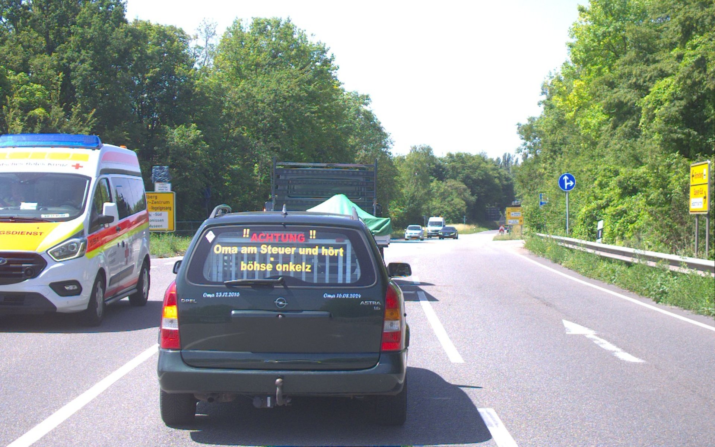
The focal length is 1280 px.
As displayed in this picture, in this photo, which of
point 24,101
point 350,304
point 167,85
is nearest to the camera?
point 350,304

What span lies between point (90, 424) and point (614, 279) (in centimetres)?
2042

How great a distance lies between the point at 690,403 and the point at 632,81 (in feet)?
137

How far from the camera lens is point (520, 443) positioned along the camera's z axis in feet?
26.9

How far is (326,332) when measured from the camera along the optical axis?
7.86 meters

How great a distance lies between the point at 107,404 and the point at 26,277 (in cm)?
632

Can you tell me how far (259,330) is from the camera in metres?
7.89

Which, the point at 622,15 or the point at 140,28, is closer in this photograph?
the point at 622,15

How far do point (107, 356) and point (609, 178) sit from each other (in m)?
33.8

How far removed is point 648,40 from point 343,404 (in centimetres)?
4361

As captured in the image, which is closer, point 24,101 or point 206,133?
point 24,101

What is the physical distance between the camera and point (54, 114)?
61820 millimetres

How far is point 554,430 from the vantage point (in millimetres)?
8669

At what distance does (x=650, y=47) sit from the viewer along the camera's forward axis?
49.4 metres

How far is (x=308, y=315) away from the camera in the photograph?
310 inches

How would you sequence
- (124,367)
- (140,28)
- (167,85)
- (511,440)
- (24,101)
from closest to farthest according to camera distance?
1. (511,440)
2. (124,367)
3. (24,101)
4. (140,28)
5. (167,85)

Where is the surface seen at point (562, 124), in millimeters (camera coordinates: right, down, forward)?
(12268, -5556, 75499)

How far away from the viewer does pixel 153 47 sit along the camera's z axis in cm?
7014

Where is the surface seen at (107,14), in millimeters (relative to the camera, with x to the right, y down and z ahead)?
(-12723, -10453, 65606)

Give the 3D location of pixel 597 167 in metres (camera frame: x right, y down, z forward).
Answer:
(10.06, -2.13, 53.08)

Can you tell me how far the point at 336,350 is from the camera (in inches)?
306

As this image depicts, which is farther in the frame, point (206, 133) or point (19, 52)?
point (206, 133)

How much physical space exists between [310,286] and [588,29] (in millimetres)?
46592
